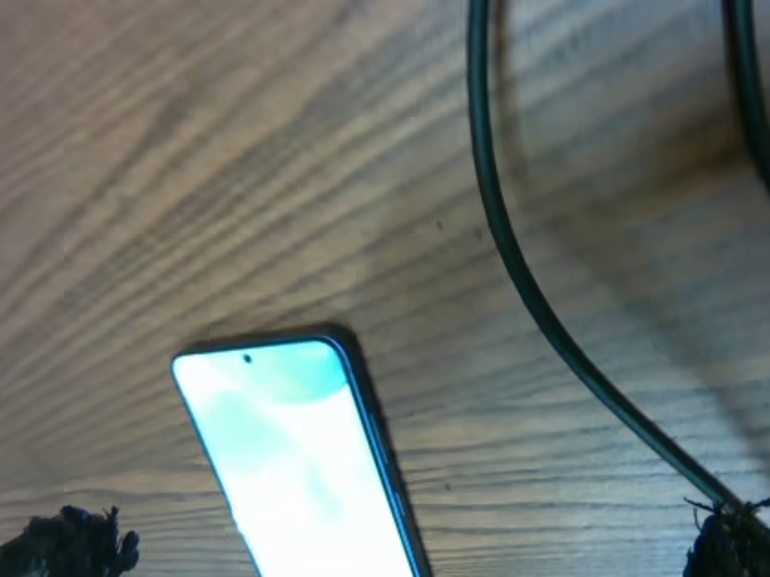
The lateral correction needed for the phone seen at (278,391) is to the left.
The range from the camera to the phone is 19.7 centimetres.
